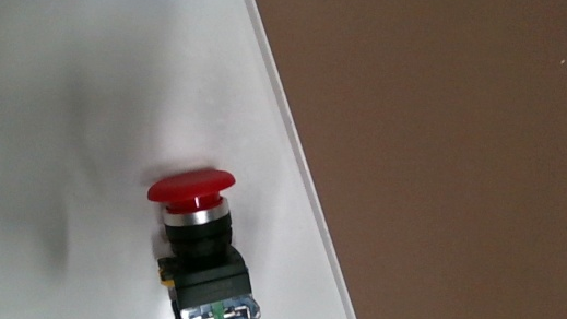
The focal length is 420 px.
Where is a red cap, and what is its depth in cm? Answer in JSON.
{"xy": [190, 192], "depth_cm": 18.1}
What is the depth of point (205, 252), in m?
0.185
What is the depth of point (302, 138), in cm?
34.9
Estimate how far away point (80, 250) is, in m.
0.199
